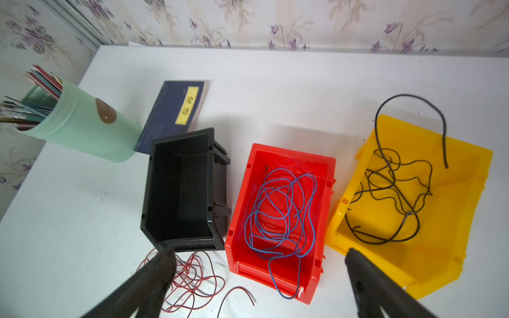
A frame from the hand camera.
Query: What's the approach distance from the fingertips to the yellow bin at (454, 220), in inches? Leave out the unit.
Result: 3.4
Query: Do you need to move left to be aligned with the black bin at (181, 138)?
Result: Yes.
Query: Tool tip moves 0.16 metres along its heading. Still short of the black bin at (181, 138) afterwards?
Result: Yes.
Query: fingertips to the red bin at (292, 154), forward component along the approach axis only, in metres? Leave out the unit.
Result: 0.164
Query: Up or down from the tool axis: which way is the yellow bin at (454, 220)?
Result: down
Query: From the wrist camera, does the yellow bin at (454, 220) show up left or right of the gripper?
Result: right
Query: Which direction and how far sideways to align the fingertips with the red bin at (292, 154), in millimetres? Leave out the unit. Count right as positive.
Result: +48
